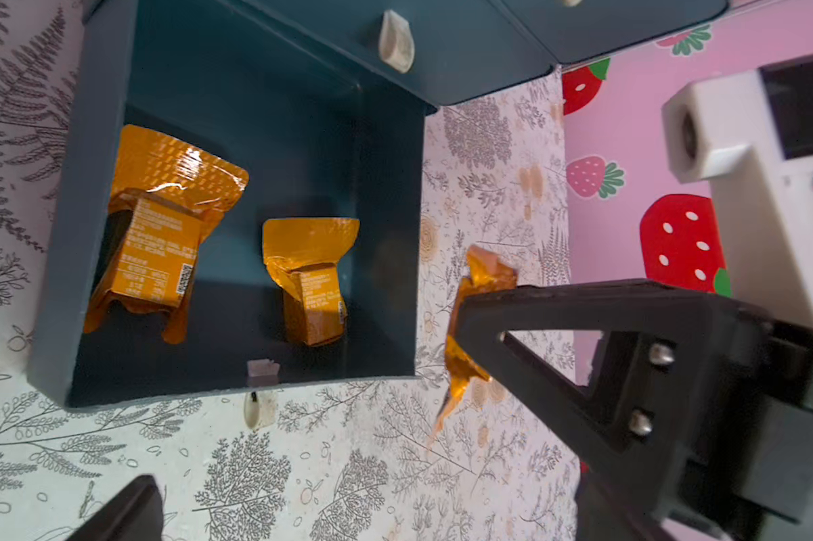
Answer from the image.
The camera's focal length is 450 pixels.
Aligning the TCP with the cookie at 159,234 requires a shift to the left.
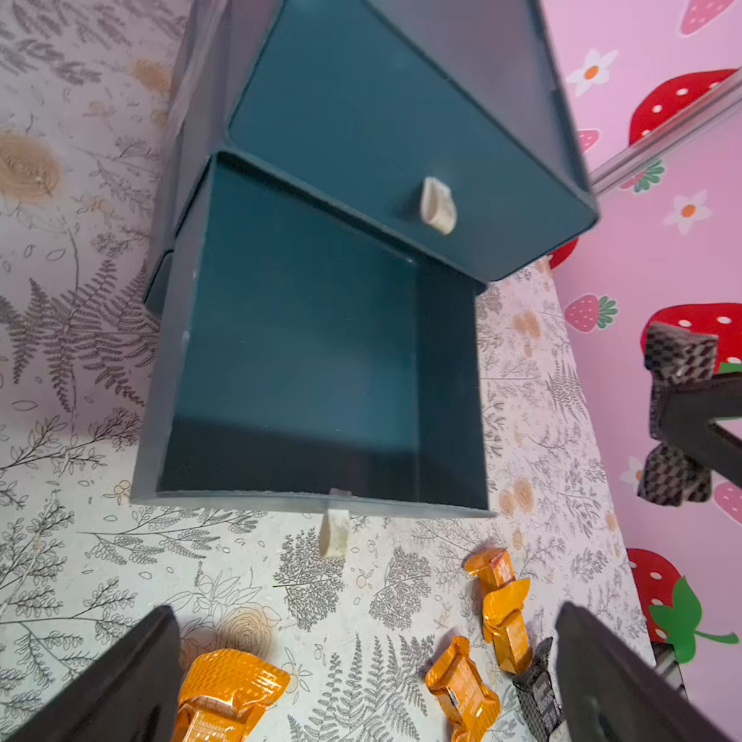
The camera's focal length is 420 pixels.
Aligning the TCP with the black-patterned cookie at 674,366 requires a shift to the right.
